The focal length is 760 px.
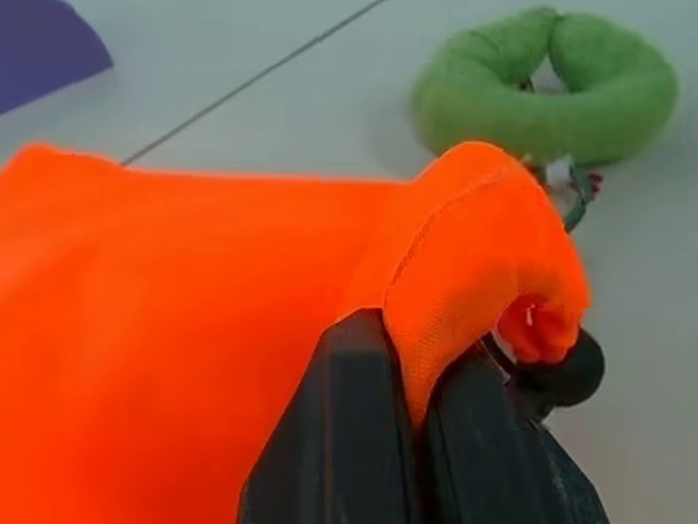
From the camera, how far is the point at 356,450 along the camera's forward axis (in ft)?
0.22

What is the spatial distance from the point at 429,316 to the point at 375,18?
0.24m

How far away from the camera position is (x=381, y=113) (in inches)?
10.28

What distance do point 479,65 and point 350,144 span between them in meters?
0.05

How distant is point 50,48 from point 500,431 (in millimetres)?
269

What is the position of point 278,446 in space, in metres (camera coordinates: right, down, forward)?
(-0.007, 0.017, 0.070)

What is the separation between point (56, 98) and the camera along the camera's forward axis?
28.8 cm

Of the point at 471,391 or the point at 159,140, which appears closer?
the point at 471,391

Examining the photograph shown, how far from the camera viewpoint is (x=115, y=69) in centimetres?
29.5

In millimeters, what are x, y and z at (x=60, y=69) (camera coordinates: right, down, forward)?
(-112, -75, 289)

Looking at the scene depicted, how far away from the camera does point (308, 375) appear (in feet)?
0.24

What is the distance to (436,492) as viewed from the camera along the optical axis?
65mm

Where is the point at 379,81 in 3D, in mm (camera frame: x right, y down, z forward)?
(11, -65, 273)

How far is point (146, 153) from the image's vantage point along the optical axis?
0.843 ft

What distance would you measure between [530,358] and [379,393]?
0.05 meters

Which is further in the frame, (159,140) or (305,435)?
(159,140)

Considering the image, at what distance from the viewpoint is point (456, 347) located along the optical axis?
0.254 feet

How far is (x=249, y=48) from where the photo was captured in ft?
0.97

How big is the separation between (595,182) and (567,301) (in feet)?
0.41

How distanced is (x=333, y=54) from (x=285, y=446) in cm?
23.9
